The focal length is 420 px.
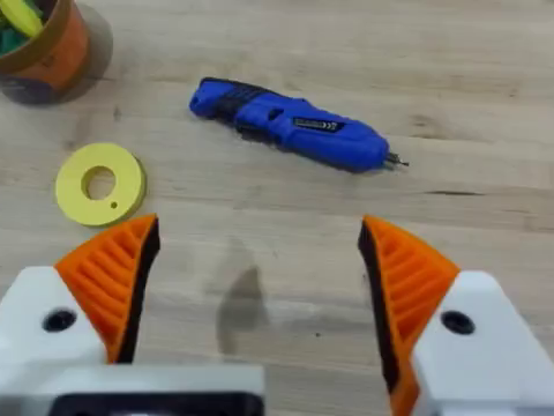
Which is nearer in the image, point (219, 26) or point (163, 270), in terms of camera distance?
point (163, 270)

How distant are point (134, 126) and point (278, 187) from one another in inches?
6.81

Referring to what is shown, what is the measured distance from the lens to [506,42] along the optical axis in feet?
1.598

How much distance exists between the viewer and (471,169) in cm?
44.9

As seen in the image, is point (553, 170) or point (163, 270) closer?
point (163, 270)

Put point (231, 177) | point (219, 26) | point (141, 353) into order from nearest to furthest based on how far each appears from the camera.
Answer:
point (141, 353) < point (231, 177) < point (219, 26)

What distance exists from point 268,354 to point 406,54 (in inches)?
13.95

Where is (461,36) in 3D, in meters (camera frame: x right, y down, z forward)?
(0.206, -0.194, 0.488)

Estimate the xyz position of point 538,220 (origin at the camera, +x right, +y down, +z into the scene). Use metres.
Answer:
(0.258, 0.012, 0.438)

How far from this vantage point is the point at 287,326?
0.407 m

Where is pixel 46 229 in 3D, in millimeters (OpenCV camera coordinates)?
(-239, 22, 423)

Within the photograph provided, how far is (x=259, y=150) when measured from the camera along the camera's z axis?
45.0cm

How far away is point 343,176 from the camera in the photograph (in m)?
0.445

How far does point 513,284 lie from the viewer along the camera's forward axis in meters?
0.422

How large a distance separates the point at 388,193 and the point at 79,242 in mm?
321

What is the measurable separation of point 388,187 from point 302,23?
0.706 feet

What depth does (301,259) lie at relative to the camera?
0.423m

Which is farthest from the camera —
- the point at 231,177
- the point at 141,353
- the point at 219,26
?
the point at 219,26

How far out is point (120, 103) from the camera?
460 millimetres

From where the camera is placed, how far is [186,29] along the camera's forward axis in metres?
0.484

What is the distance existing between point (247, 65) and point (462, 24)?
0.815ft

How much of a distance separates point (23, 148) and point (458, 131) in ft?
1.542

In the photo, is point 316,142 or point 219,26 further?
point 219,26
